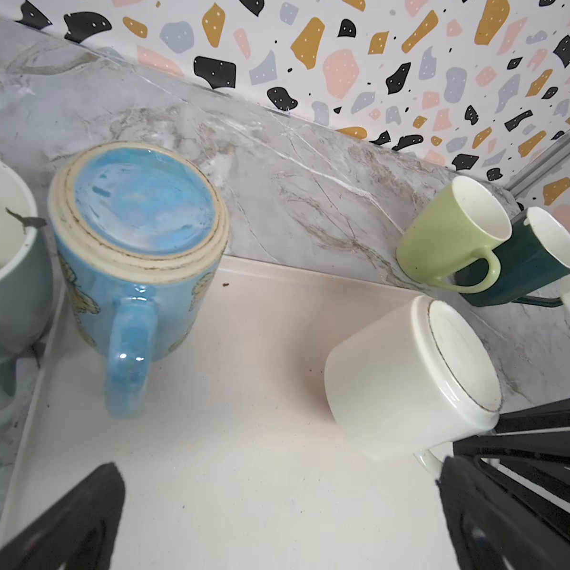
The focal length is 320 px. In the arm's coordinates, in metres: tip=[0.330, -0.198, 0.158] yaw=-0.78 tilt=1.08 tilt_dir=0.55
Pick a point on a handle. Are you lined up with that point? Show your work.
Handle: pixel (132, 337)
Where the gripper would land if it went straight down: (193, 497)
Offset right in the picture ≈ -0.053 m
Offset up in the picture ≈ 0.055 m
Picture right, in the arm's axes = (cos(yaw), sin(yaw)) = (cos(-0.78), sin(-0.78)) = (0.711, -0.703)
Picture up, in the arm's axes = (-sin(yaw), cos(yaw)) = (0.703, 0.711)
Move = offset right * picture right + offset up * picture up = -0.053 * (0.711, -0.703) + 0.055 * (0.703, 0.711) = (0.001, 0.076) m
Goal = tip + move = (0.330, -0.198) + (0.001, 0.076) = (0.331, -0.122) m
Length of the move = sqrt(0.001^2 + 0.076^2) = 0.076 m
Lined up (within 0.02 m)? 0.076 >= 0.02, so no
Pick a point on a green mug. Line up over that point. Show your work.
Green mug: pixel (462, 226)
Where the gripper would land if it went straight down: (193, 497)
Offset right in the picture ≈ 0.220 m
Offset up in the picture ≈ 0.222 m
Picture right, in the arm's axes = (cos(yaw), sin(yaw)) = (cos(-0.78), sin(-0.78)) = (0.711, -0.703)
Picture up, in the arm's axes = (-sin(yaw), cos(yaw)) = (0.703, 0.711)
Move = offset right * picture right + offset up * picture up = 0.220 * (0.711, -0.703) + 0.222 * (0.703, 0.711) = (0.312, 0.003) m
Goal = tip + move = (0.330, -0.198) + (0.312, 0.003) = (0.642, -0.195) m
Length of the move = sqrt(0.312^2 + 0.003^2) = 0.312 m
Lined up to begin with (within 0.02 m)? 0.312 >= 0.02, so no
